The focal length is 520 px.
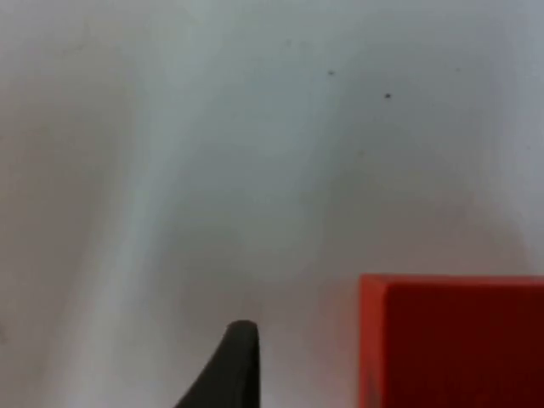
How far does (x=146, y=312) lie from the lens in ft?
0.51

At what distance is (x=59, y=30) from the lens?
0.568ft

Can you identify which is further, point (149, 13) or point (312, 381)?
point (149, 13)

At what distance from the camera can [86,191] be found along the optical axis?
0.16 m

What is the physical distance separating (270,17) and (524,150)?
0.09 metres

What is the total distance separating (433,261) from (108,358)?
0.10m

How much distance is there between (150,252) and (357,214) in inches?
2.52

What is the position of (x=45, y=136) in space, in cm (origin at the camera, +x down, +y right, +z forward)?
(-2.6, -7.2, 16.8)

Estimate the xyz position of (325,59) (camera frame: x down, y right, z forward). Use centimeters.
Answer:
(-5.0, 1.7, 16.4)

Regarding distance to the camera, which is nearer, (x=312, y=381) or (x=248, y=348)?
(x=248, y=348)

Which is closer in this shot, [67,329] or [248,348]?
[248,348]

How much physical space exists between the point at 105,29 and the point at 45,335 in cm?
10.0

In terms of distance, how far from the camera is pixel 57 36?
0.17 metres

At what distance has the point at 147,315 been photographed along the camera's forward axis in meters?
0.16

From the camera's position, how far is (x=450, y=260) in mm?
151

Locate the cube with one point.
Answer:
[455,339]

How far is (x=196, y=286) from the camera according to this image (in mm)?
156

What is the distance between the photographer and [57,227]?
0.16m
